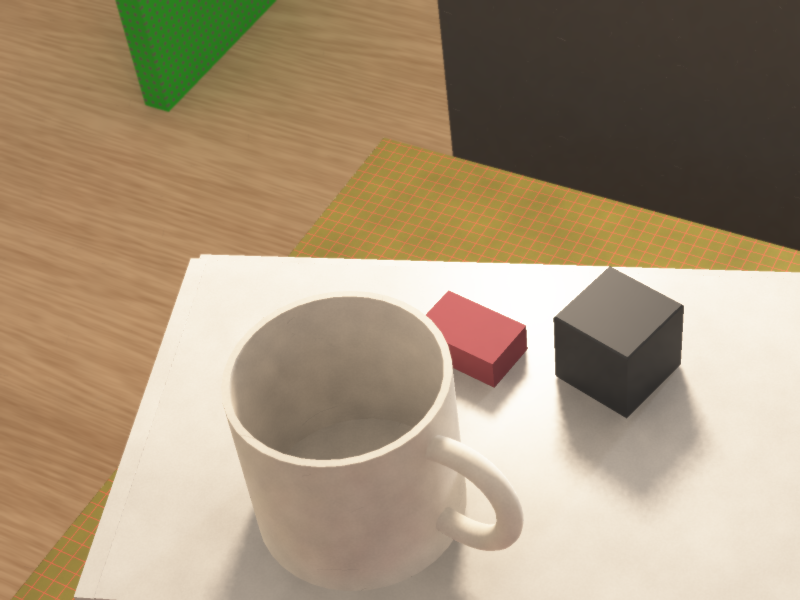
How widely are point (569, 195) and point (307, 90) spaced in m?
1.616

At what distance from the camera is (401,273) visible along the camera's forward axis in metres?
0.687

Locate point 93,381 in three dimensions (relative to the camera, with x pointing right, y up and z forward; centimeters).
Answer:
(-52.1, -13.9, 247.2)

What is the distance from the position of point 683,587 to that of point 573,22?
1.029m

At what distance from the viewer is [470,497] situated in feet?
1.944

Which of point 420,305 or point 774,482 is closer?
point 774,482

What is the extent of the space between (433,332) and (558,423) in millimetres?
93

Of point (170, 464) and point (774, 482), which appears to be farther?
point (170, 464)

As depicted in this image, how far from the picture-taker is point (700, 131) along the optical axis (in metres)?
1.517

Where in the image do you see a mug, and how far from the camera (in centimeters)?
[352, 406], 61.6 centimeters

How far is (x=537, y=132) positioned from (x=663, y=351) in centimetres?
104.7

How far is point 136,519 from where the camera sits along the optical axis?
1.975 feet

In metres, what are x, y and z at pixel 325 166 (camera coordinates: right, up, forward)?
(-0.144, 0.257, 2.803)

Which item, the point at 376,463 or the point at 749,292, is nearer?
the point at 376,463

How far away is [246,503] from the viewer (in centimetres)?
60.2

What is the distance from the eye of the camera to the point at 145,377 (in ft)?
8.091

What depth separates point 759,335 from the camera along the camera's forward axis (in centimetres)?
63.7

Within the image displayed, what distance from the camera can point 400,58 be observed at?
3020mm
